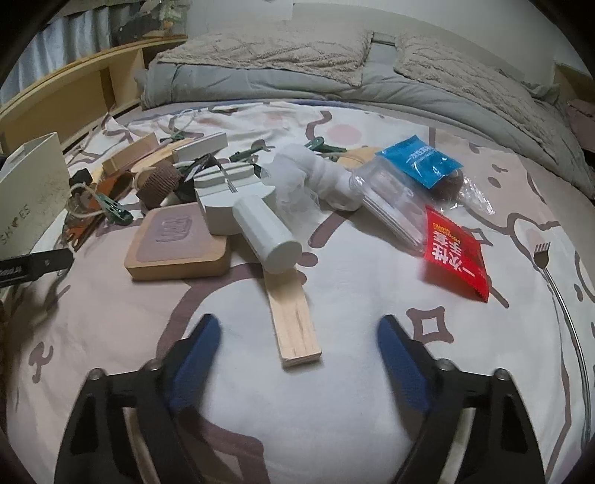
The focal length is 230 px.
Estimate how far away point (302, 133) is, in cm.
27.2
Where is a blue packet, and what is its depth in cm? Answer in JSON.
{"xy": [426, 165], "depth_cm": 17.1}
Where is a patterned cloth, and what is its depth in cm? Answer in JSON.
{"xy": [329, 420], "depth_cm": 7.8}
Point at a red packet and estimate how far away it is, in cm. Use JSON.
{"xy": [451, 247], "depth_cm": 12.4}
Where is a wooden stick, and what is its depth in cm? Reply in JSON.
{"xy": [294, 328], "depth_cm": 10.1}
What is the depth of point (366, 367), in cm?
9.4
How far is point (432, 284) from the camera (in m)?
0.124
